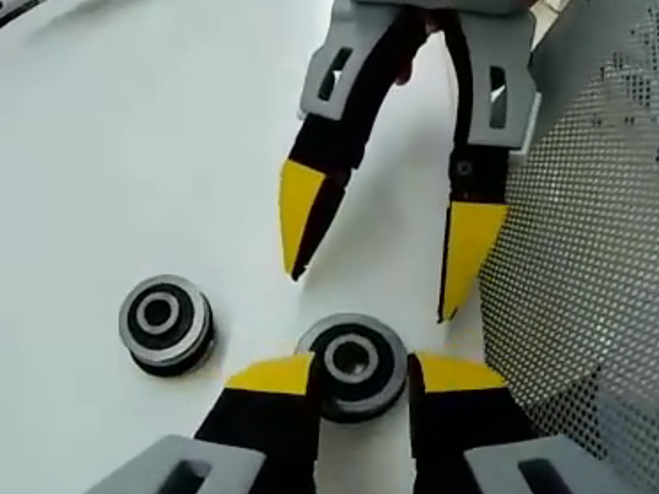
**i need the depth for pixel 300,80**
~0.297m

**From the camera's point of view, is pixel 93,75 or pixel 325,471 farther away?**
pixel 93,75

**Tell me the distance from the viewpoint to pixel 199,356.**
~0.148m

